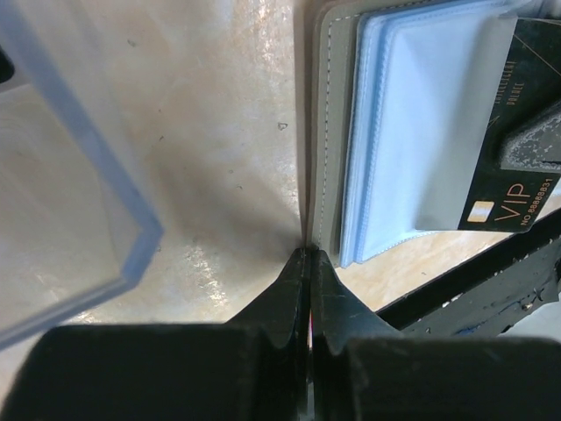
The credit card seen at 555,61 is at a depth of twelve centimetres.
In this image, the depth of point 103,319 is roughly thirteen centimetres.
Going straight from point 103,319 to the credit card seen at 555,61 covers seventeen centimetres.
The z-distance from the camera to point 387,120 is eleven centimetres.
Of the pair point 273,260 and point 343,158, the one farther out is point 273,260.
